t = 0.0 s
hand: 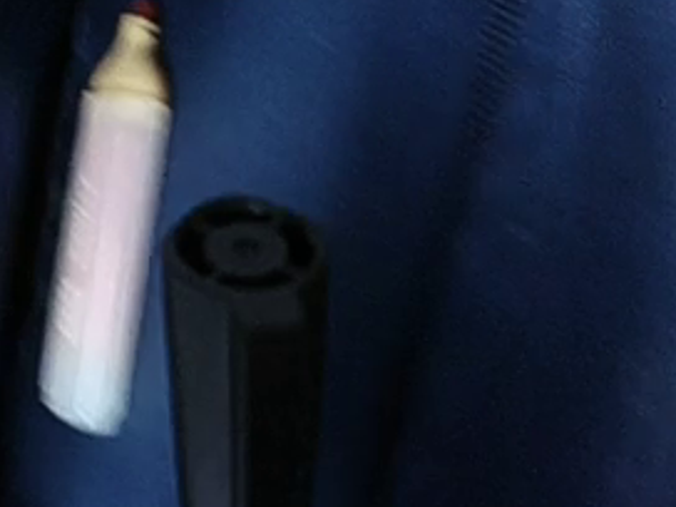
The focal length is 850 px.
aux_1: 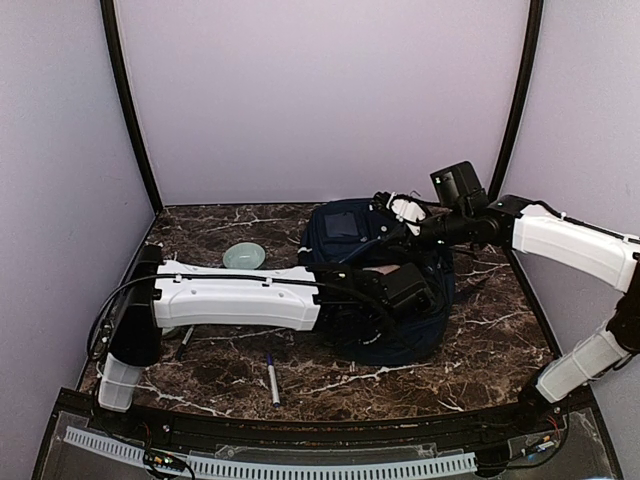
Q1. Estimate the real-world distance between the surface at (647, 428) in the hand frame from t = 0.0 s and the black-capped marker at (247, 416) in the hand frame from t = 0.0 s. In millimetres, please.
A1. 79mm

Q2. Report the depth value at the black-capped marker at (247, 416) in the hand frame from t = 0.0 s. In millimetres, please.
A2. 64mm

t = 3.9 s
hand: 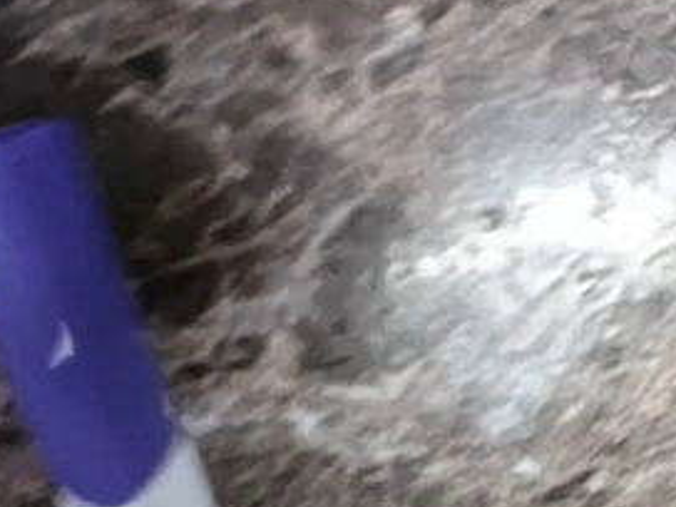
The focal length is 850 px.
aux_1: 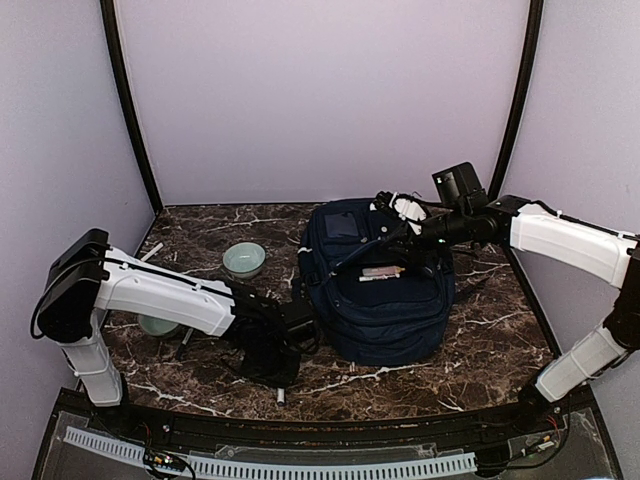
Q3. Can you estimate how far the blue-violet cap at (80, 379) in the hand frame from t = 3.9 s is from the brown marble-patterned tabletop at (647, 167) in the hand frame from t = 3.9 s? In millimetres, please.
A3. 54mm

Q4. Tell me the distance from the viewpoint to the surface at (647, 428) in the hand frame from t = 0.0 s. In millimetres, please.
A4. 121mm

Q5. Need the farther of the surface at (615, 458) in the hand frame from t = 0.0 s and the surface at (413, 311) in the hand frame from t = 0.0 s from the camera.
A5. the surface at (413, 311) in the hand frame from t = 0.0 s

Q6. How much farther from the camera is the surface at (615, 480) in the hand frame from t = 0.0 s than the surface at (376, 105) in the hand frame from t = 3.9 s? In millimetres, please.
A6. 52mm

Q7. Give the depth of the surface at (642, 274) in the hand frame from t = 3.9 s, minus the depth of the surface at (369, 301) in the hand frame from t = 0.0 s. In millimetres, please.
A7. -68mm

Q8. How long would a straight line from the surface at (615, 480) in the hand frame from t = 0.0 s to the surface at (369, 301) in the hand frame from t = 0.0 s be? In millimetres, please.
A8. 53mm

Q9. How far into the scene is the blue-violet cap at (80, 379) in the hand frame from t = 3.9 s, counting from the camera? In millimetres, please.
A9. 61mm

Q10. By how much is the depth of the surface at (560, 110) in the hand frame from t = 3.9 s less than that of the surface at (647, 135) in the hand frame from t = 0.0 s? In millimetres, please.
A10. 50mm

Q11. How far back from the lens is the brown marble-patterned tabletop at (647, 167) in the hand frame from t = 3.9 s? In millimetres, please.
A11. 78mm

